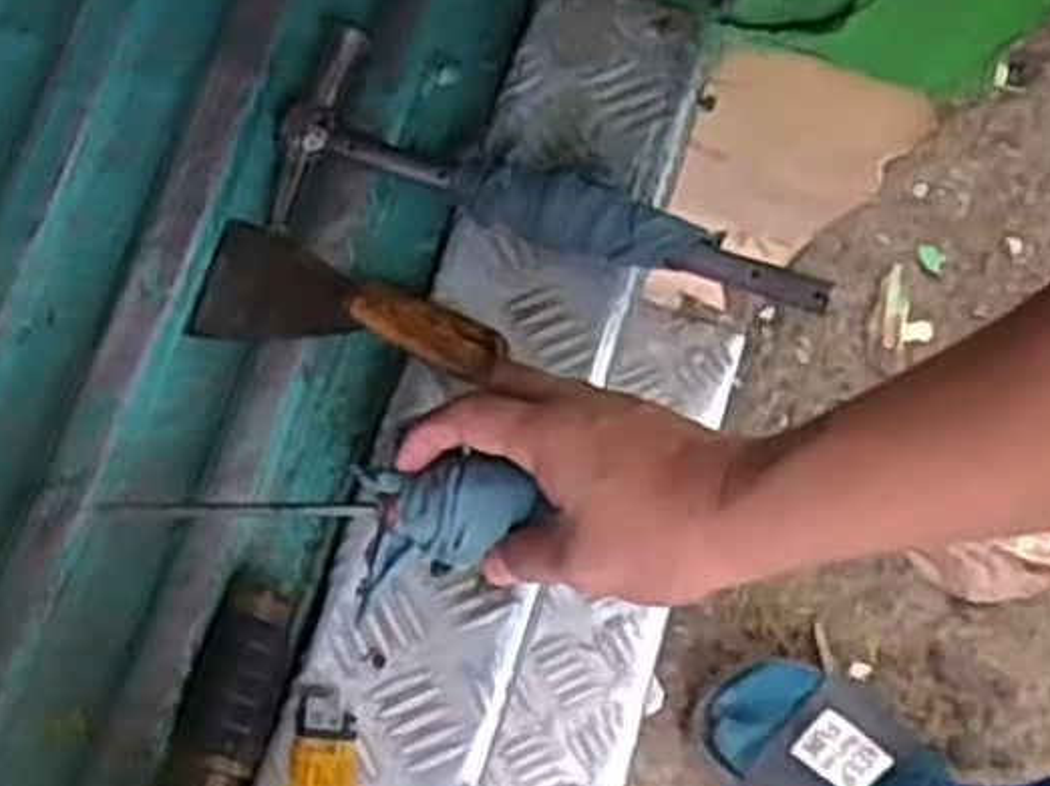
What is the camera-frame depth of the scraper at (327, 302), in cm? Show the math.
Edge pixels: (195, 298), (507, 349)
Real size across the line of sight ≈ 14.0 cm
Size in pixels = √((507 - 195)² + (349 - 298)²) = 316 px
Focal length ≈ 1490 px
Distance = focal length × real size / size in pixels = 1490 × 14.0 / 316 = 66.0 cm
